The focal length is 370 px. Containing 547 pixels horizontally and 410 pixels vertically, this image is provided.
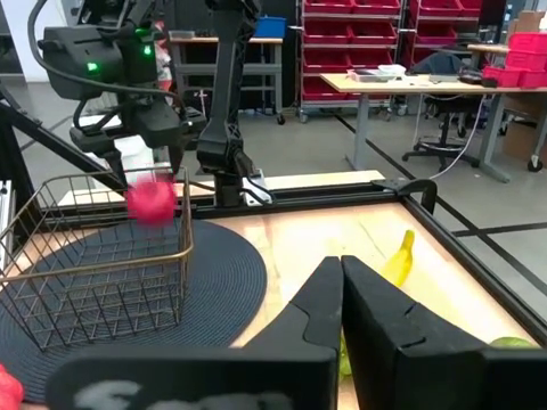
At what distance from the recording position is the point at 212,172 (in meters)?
0.71

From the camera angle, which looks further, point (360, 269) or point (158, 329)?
point (158, 329)

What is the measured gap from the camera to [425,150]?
122.50 inches

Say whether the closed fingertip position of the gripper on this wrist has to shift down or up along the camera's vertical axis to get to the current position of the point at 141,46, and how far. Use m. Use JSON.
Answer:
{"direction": "up", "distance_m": 0.216}

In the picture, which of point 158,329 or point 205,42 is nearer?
point 158,329

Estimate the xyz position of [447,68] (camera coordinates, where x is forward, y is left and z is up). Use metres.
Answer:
(2.875, -1.412, 1.107)

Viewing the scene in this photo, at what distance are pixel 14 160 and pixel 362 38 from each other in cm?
374.5

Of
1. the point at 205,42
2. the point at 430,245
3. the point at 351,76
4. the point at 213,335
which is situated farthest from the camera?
the point at 205,42

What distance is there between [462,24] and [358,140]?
247.1cm

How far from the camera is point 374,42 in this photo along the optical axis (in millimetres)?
3754

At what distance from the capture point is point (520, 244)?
1.98m

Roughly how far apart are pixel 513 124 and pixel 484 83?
942mm

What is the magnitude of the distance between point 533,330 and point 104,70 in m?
0.61

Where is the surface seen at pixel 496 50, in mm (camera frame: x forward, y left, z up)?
(3021, -1927, 1338)

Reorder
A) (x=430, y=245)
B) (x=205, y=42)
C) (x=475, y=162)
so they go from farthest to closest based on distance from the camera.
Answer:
1. (x=205, y=42)
2. (x=475, y=162)
3. (x=430, y=245)

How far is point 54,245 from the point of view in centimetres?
65.3

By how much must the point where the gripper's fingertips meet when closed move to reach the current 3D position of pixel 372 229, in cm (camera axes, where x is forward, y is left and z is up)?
(57.4, -16.7, -2.7)

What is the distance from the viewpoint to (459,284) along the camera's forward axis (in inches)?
21.11

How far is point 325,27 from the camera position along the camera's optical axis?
369.9cm

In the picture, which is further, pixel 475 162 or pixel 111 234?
pixel 475 162

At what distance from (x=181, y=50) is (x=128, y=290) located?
362.9cm

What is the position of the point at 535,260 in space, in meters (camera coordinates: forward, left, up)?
(1.854, -1.403, -0.296)

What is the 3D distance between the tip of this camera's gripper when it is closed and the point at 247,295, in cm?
43.7

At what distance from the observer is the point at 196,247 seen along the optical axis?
0.64m

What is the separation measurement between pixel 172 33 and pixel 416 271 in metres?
3.61

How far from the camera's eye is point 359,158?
291.2 centimetres

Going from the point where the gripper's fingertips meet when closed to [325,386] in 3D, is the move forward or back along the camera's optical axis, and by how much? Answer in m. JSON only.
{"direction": "back", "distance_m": 0.073}
